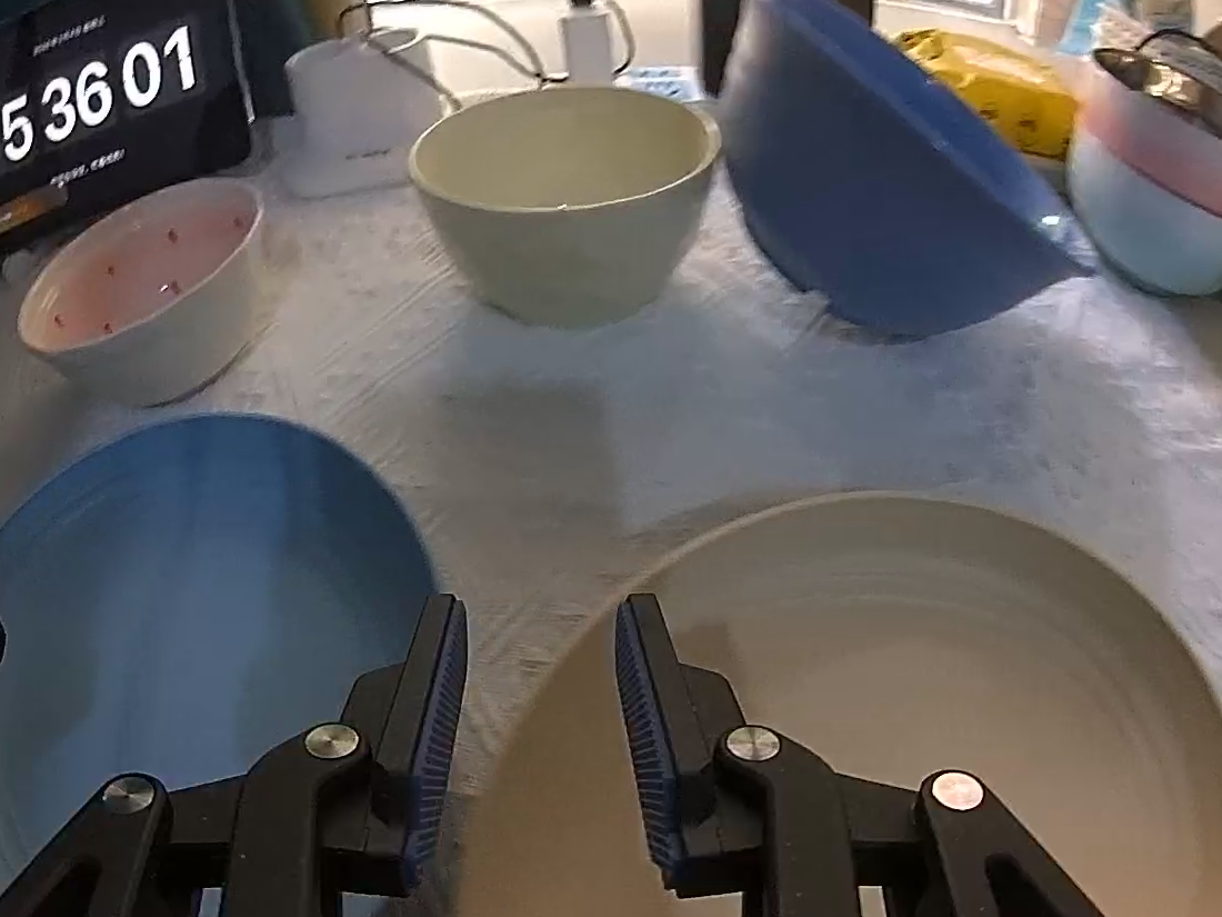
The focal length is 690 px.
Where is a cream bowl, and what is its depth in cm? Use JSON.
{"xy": [551, 250], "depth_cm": 22.0}
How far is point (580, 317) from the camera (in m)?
0.257
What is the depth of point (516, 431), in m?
0.234
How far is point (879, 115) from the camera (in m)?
0.150
